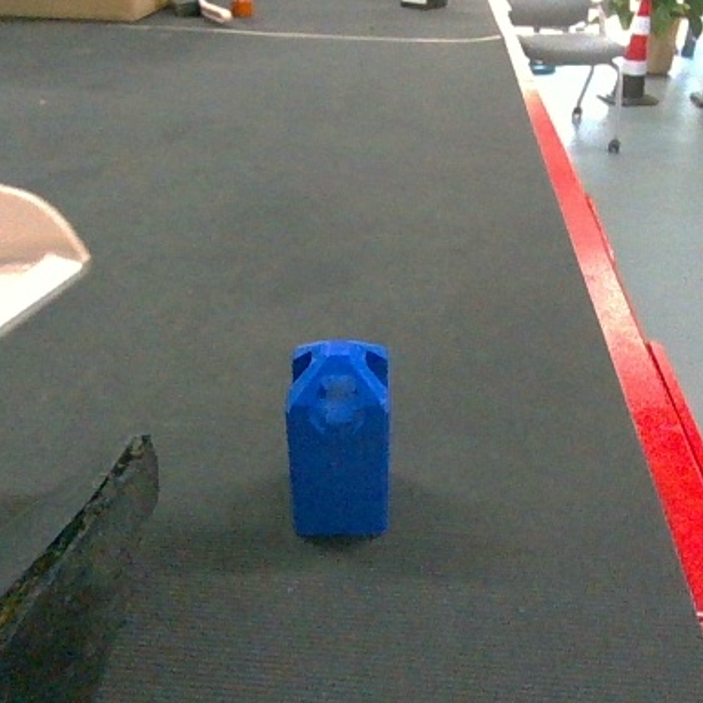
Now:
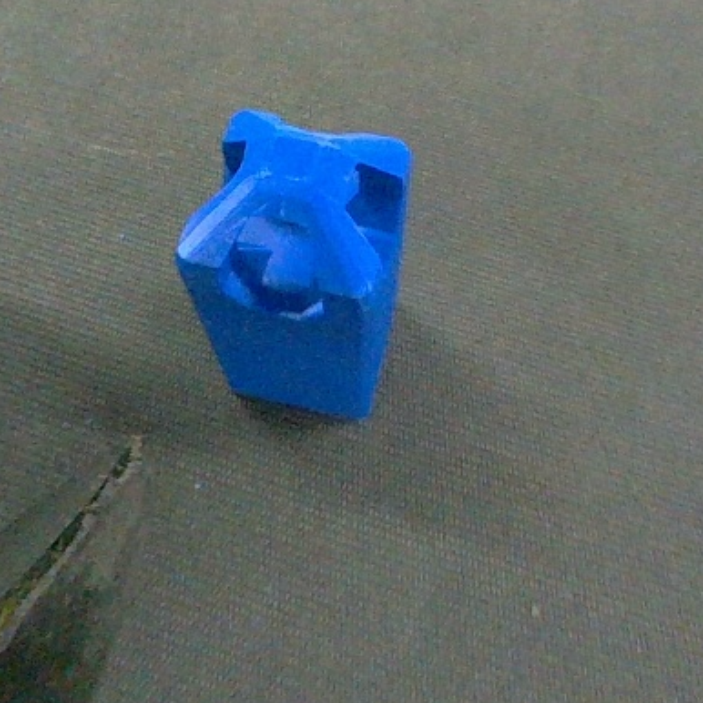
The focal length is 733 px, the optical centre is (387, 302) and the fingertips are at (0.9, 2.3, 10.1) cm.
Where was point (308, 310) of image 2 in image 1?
[355, 427]
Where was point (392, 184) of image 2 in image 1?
[383, 364]
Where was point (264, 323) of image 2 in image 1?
[331, 444]
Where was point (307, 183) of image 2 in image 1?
[349, 355]
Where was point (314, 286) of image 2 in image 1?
[358, 410]
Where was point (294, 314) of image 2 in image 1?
[348, 432]
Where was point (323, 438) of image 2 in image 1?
[362, 548]
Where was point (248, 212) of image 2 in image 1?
[323, 373]
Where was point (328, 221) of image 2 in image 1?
[363, 372]
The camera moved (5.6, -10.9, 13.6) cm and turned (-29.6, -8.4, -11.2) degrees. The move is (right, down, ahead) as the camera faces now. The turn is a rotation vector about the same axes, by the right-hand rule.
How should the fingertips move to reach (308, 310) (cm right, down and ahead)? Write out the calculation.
Same point in image 1: (355, 427)
Lens distortion: small
Corrected for the turn = (355, 427) rotated by (29.6, 8.4, 11.2) degrees = (480, 40)
Disparity in y = 40 - 310 = -270 px
Pixels from centre = 40 - 302 = -262 px
Depth = (focal length * move down - pixels from centre * move ahead) / disparity = (733 * (-10.9) - (-262) * 13.6) / (-270) = (-7989.7 - (-3563.2)) / (-270) = -4426.5 / (-270) = 16.4 cm
Right of the camera = (x - centre x) * depth / focal length = (308 - 387) * 16.4 / 733 = -1.8 cm
Down from the camera = (y - centre y) * depth / focal length = (310 - 302) * 16.4 / 733 = 0.2 cm
Offset = (right, down, depth) - fingertips = (-1.8, 0.2, 16.4) - (0.9, 2.3, 10.1) = (-2.7, -2.1, 6.3) cm
Between the fingers? no
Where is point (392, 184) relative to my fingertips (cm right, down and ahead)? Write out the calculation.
Same point in image 1: (383, 364)
Lens distortion: small
Corrected for the turn = (383, 364) rotated by (29.6, 8.4, 11.2) degrees = (525, -26)
Disparity in y = -26 - 184 = -210 px
Pixels from centre = -26 - 302 = -328 px
Depth = (focal length * move down - pixels from centre * move ahead) / disparity = (733 * (-10.9) - (-328) * 13.6) / (-210) = (-7989.7 - (-4460.8)) / (-210) = -3528.9 / (-210) = 16.8 cm
Right of the camera = (x - centre x) * depth / focal length = (392 - 387) * 16.8 / 733 = 0.1 cm
Down from the camera = (y - centre y) * depth / focal length = (184 - 302) * 16.8 / 733 = -2.7 cm
Offset = (right, down, depth) - fingertips = (0.1, -2.7, 16.8) - (0.9, 2.3, 10.1) = (-0.8, -5.0, 6.7) cm
Between the fingers? no
